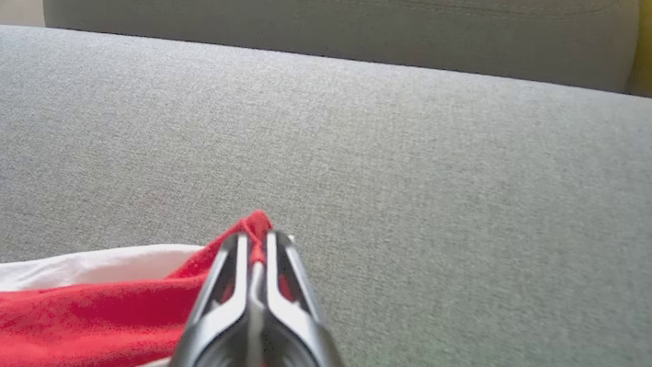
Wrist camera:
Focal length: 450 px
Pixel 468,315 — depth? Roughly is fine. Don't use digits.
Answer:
seventeen centimetres
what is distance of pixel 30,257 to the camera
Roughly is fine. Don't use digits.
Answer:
eighteen centimetres
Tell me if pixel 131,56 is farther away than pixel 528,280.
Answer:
yep
